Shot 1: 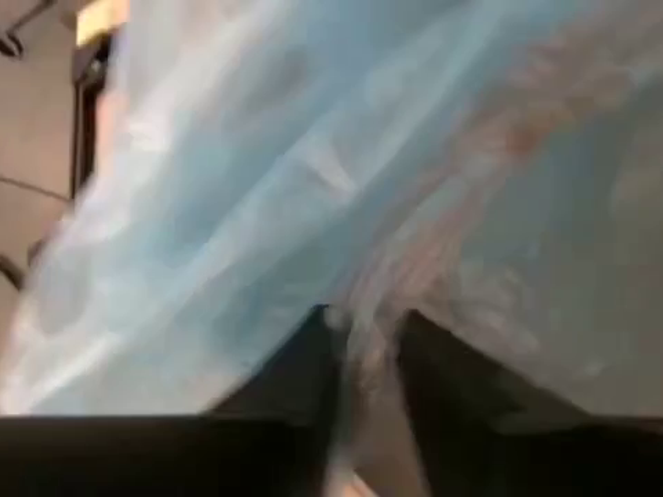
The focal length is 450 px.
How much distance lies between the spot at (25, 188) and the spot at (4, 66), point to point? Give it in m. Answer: 0.96
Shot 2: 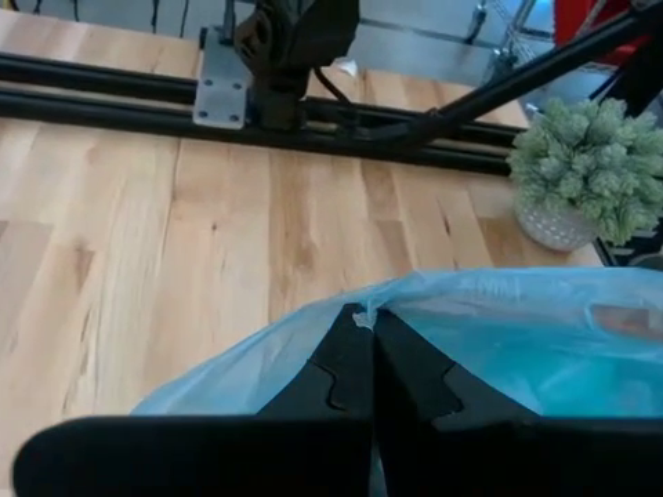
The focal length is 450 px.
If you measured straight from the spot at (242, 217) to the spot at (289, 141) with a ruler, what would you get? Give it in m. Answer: 0.11
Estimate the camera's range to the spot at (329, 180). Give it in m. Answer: 0.47
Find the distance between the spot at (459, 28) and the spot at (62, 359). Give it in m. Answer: 2.75
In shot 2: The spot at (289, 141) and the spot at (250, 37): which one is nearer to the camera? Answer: spot at (250, 37)
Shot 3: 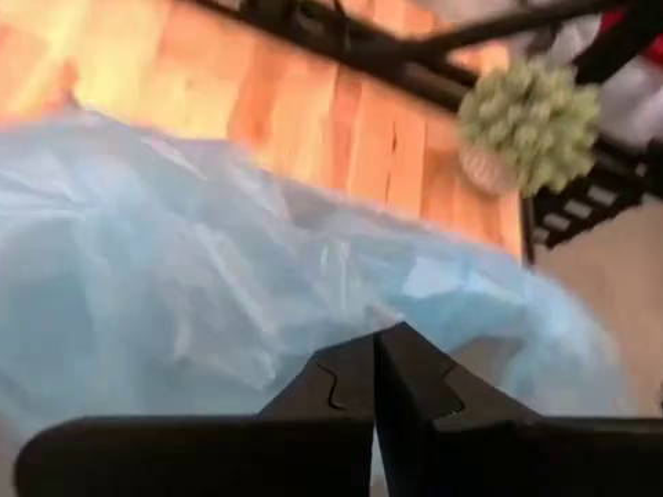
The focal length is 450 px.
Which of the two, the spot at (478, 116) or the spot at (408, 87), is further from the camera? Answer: spot at (408, 87)
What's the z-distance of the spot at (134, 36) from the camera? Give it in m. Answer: 0.46
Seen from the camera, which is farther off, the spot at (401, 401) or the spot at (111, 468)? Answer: spot at (401, 401)
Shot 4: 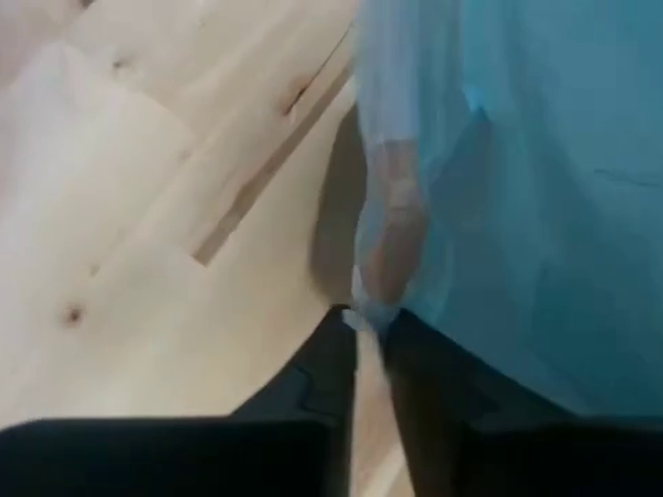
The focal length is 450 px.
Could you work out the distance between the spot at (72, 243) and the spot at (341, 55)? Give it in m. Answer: 0.18
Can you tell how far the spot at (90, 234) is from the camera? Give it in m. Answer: 0.22
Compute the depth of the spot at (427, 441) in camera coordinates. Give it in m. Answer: 0.07
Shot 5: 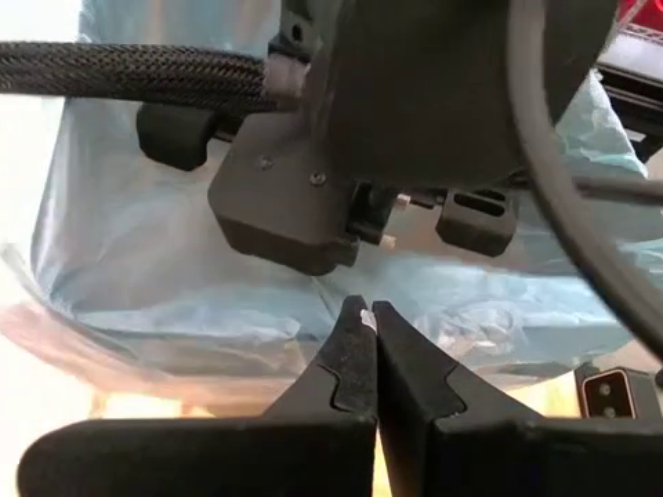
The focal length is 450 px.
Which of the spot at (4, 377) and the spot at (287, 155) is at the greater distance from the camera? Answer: spot at (4, 377)
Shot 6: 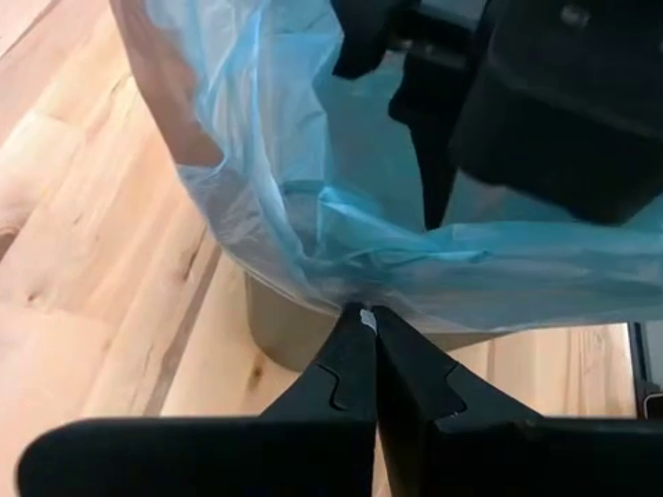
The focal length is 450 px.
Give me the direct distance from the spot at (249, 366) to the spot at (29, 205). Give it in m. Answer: 0.19
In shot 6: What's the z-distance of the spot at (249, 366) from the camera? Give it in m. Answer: 0.30
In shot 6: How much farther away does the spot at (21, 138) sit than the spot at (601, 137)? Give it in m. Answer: 0.24
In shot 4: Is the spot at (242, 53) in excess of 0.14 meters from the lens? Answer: Yep
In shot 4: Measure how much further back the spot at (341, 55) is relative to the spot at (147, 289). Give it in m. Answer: 0.04
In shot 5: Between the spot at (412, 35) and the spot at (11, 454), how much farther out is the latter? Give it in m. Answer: 0.18
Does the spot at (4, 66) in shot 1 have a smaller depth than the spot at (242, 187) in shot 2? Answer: Nope
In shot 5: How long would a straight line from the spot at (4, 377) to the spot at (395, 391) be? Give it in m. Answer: 0.31
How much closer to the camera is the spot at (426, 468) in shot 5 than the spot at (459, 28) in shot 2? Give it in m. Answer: 2.47
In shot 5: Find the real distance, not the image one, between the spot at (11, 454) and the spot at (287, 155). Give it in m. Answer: 0.26
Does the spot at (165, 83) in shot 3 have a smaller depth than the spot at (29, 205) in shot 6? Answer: Nope
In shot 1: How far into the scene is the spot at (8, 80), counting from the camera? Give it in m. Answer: 2.47
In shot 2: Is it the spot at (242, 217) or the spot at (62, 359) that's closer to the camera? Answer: spot at (62, 359)
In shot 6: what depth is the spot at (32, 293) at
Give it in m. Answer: 0.29
